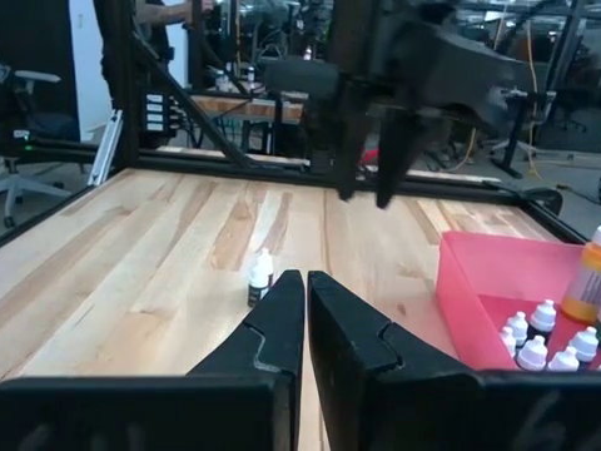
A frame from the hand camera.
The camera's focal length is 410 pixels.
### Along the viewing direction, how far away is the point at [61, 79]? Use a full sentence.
From the viewpoint of this photo, the point at [61, 79] is 260.1 centimeters away.

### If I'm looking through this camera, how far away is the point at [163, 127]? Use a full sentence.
In camera coordinates, the point at [163, 127] has a depth of 80.9 centimeters.

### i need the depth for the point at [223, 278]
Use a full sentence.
The range from the camera to the point at [223, 278] is 43.2 centimeters.

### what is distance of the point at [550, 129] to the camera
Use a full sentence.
The depth of the point at [550, 129] is 401.6 centimeters.

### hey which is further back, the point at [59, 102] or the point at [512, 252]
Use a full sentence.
Between the point at [59, 102] and the point at [512, 252], the more distant from the lens is the point at [59, 102].

